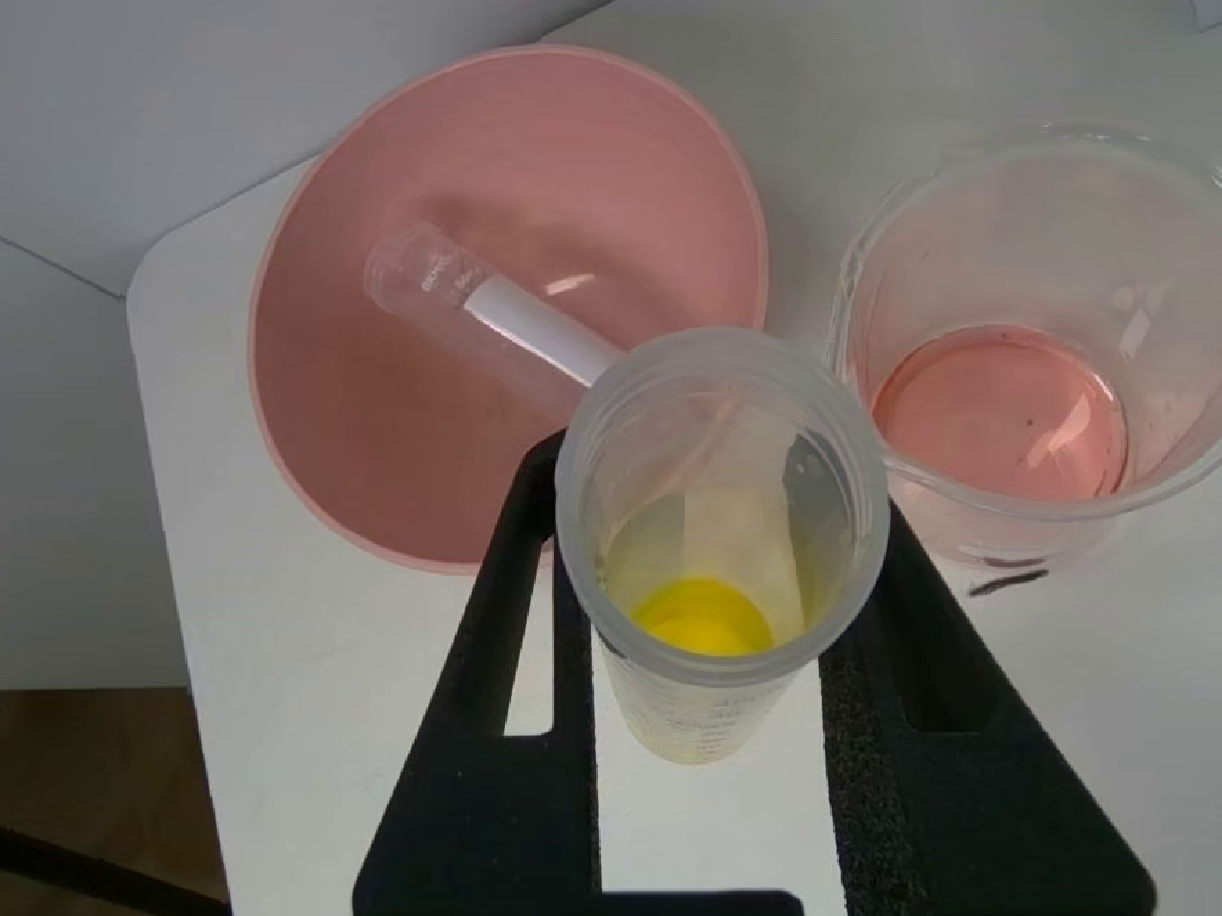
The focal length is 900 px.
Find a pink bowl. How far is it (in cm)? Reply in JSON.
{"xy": [547, 150], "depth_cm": 28.1}
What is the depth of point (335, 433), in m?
0.27
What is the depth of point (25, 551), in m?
0.56
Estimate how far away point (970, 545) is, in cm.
25.7
